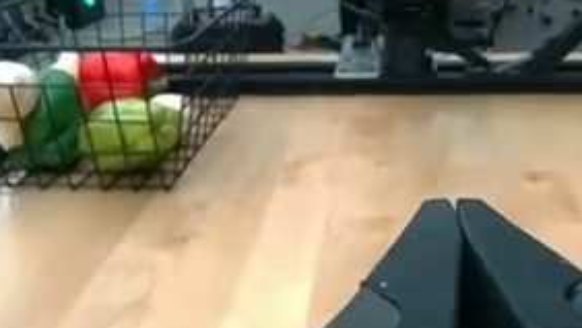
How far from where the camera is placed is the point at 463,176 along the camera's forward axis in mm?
540

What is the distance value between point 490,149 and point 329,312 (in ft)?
0.870

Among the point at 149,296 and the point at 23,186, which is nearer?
the point at 149,296

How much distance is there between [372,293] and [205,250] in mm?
402

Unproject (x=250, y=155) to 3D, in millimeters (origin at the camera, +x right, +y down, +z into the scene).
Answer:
(-33, -8, 610)

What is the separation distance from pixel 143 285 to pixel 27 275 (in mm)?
79

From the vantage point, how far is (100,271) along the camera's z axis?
45.6 centimetres

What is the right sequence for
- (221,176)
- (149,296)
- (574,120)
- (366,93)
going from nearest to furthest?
(149,296)
(221,176)
(574,120)
(366,93)

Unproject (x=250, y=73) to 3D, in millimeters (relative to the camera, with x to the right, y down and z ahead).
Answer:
(-44, -107, 791)

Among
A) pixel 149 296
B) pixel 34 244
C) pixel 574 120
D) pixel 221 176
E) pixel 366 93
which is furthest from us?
pixel 366 93

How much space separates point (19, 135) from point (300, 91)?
0.301m

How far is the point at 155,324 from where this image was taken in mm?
400

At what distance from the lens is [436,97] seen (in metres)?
0.721

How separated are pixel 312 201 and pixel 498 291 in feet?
1.465

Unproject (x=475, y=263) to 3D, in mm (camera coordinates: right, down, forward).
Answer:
(24, 13, 84)

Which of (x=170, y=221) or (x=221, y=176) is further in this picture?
(x=221, y=176)

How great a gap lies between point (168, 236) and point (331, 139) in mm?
199

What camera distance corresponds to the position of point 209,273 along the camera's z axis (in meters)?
0.442

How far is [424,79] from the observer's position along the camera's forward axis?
0.731m

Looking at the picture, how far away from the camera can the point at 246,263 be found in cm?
45.0

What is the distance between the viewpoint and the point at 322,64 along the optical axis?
79.3cm

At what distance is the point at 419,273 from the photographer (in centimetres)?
7.9

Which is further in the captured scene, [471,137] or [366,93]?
[366,93]
